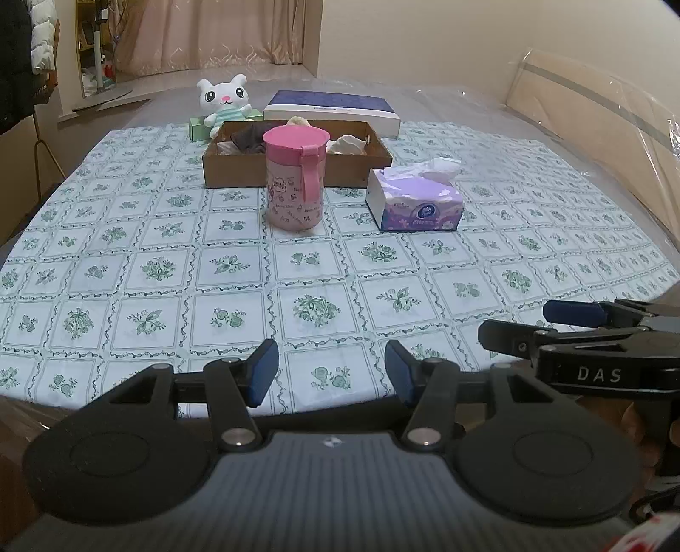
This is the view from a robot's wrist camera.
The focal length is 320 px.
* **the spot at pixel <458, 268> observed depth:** 429 millimeters
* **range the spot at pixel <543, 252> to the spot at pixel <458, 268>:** 216 millimeters
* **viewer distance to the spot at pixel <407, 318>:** 363 millimeters
